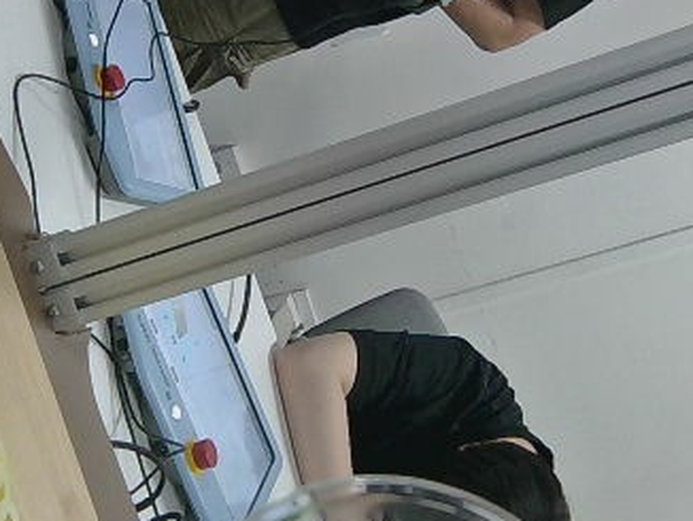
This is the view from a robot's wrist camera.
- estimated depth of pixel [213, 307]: 1.134 m
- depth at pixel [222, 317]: 1.146 m
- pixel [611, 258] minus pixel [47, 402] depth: 1.890 m
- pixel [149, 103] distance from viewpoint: 1.132 m
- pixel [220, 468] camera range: 1.037 m
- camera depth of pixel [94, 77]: 1.007 m
